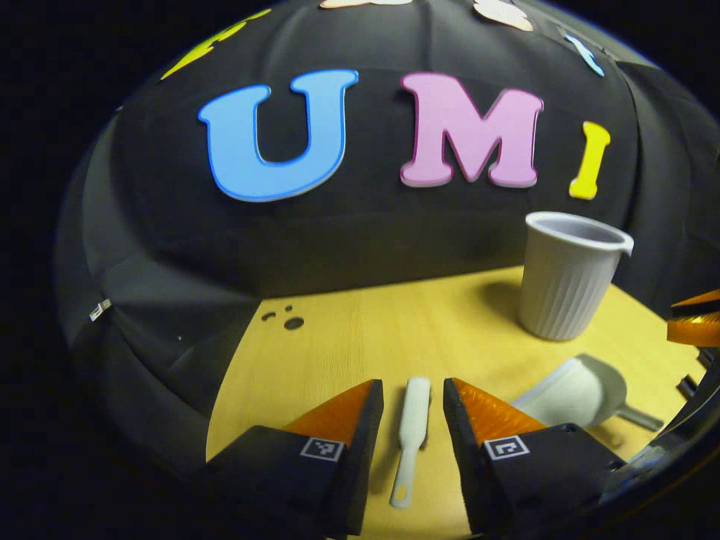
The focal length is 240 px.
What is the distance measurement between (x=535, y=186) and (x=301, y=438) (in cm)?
63.4

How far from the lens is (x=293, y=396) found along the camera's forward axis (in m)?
0.35

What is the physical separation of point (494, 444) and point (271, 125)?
0.52m

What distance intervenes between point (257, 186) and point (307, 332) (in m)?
0.36

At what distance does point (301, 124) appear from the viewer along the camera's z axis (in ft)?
1.15

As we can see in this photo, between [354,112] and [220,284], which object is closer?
[354,112]

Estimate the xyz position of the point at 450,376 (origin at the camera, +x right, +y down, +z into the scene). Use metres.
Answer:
(0.142, 0.200, 0.339)

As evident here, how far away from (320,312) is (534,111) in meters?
0.73

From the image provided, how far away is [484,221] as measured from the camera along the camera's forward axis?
1.614 feet

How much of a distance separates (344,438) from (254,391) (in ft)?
1.20

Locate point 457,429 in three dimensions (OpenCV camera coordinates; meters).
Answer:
(0.047, 0.098, 0.094)

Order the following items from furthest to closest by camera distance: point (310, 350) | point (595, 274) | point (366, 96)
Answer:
point (310, 350) > point (366, 96) > point (595, 274)

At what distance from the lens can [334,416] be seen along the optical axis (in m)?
0.11

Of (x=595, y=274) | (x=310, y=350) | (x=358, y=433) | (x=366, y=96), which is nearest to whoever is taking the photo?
(x=358, y=433)

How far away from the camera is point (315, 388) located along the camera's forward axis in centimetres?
36.0

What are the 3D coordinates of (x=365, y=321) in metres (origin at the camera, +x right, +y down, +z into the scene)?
(0.010, 0.126, 0.511)

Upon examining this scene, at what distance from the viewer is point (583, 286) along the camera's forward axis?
0.26m

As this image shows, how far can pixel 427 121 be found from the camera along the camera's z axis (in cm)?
35.7

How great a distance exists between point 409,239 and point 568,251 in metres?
0.33

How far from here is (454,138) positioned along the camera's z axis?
0.38 meters

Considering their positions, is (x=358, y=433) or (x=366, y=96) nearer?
(x=358, y=433)

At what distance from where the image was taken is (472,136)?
1.216 feet
